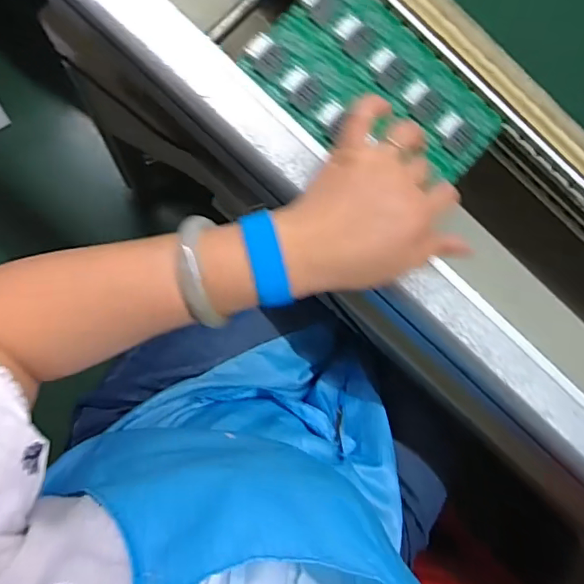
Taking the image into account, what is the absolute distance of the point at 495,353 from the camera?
1.330 ft

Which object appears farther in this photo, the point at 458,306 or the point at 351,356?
the point at 351,356

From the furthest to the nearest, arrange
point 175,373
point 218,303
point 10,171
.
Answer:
1. point 10,171
2. point 175,373
3. point 218,303

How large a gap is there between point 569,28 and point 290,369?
0.40m

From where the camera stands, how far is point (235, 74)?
38.5 cm

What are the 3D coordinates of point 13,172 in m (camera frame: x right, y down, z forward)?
(-0.661, -0.283, 1.215)

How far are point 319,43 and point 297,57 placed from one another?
0.069ft

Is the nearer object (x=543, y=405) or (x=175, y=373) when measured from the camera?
(x=543, y=405)

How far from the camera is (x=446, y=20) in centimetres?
41.3

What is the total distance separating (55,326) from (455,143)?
0.32m

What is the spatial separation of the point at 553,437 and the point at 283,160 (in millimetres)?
295

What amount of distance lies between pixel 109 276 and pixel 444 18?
32.7 cm

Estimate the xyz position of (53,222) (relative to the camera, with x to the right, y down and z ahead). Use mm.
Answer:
(-597, -174, 1290)

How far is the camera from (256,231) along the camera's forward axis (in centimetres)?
31.2

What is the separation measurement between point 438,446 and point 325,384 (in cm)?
70.6

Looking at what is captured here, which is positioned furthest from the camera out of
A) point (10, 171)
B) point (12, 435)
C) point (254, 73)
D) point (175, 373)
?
point (10, 171)

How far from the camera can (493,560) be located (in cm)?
108.4

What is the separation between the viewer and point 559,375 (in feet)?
1.36

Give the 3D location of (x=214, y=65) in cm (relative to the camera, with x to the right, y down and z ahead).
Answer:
(-5.8, -17.0, 38.5)

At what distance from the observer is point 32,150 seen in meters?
1.19

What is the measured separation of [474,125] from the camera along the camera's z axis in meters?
0.42

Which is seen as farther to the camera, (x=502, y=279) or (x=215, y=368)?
(x=502, y=279)

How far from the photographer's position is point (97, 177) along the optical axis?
3.992 ft
